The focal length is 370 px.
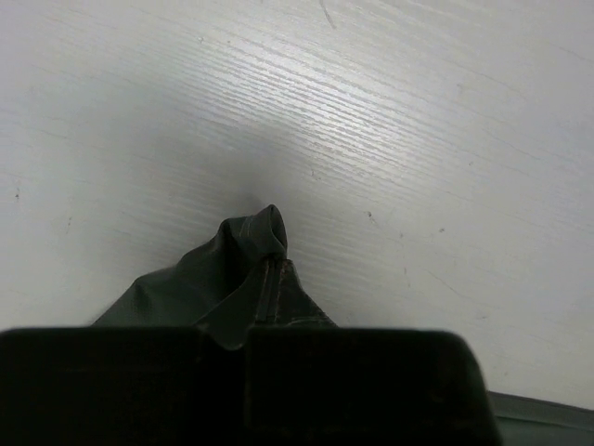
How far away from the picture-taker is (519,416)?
0.201 metres

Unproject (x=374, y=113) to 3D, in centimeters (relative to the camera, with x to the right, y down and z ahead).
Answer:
(3.8, -5.0, 16.1)

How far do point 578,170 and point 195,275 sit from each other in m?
0.188

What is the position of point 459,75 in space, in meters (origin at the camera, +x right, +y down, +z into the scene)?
(0.075, -0.066, 0.159)

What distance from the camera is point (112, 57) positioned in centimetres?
15.1

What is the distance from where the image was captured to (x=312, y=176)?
167mm

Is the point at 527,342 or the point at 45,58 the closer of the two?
the point at 45,58

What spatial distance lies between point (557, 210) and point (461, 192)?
50 millimetres

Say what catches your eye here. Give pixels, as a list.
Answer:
- cloth [251,269]

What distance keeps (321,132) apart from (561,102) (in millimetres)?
110

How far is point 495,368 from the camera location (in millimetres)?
196

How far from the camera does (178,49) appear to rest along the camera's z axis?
151 mm

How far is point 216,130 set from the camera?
0.160 meters

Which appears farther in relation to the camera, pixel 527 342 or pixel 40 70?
pixel 527 342

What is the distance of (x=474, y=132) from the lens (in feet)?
0.542

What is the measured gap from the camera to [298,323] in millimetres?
82

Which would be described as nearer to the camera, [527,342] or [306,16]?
[306,16]

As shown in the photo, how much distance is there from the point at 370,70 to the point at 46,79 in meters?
0.138
